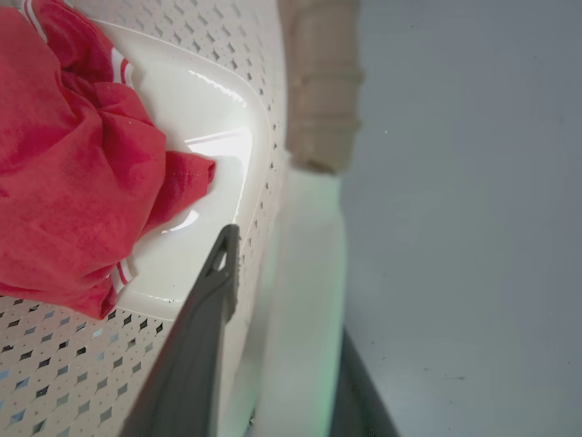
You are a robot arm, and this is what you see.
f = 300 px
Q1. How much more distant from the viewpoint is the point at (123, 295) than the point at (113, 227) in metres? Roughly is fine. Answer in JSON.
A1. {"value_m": 0.06}

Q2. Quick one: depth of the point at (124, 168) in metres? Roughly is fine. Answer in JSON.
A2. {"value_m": 0.23}

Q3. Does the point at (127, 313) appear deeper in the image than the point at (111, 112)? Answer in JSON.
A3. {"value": true}

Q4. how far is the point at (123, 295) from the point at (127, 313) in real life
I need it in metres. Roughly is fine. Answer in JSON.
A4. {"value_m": 0.02}

